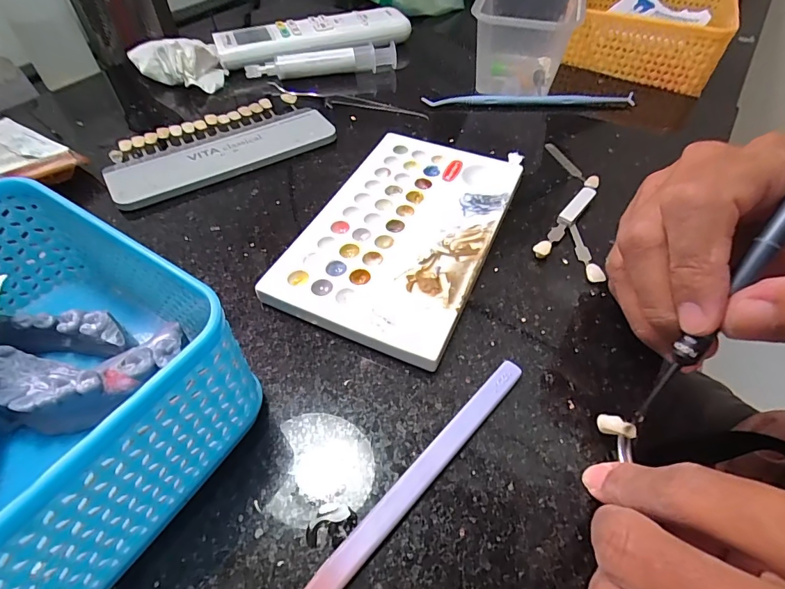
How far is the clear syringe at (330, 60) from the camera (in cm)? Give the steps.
Edge pixels: (244, 69), (397, 57)
True size: about 13.1 cm
Size in the image = sqrt((397 - 244)^2 + (69 - 57)^2) = 153 px
Focal length: about 430 px
Distance from the camera = focal length * true size / size in the image = 430 * 13.1 / 153 = 36.8 cm
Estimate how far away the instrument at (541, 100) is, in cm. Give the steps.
Edge pixels: (420, 100), (634, 99)
True size: about 16.8 cm
Size in the image = sqrt((634 - 420)^2 + (100 - 99)^2) = 214 px
Distance from the camera = focal length * true size / size in the image = 430 * 16.8 / 214 = 33.8 cm
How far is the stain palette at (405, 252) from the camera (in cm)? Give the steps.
Edge pixels: (433, 143), (346, 339)
True size: about 11.9 cm
Size in the image = sqrt((433 - 346)^2 + (339 - 143)^2) = 214 px
Distance from the camera = focal length * true size / size in the image = 430 * 11.9 / 214 = 23.9 cm
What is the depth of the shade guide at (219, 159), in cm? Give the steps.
Edge pixels: (105, 183), (319, 112)
True size: about 15.5 cm
Size in the image = sqrt((319 - 105)^2 + (183 - 112)^2) = 225 px
Distance from the camera = focal length * true size / size in the image = 430 * 15.5 / 225 = 29.6 cm
